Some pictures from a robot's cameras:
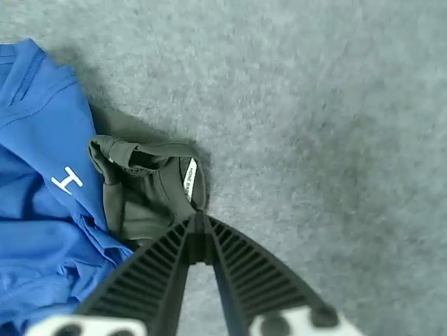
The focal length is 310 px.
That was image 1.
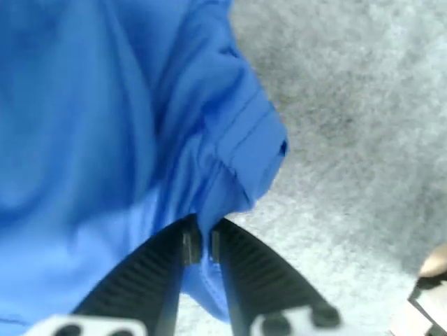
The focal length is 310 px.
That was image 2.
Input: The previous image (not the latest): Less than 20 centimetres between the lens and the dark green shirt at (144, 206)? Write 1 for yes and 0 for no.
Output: 0
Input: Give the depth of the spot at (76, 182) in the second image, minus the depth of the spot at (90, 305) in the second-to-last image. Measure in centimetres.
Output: 4.1
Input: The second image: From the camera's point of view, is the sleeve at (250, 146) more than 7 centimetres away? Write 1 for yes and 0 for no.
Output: 1
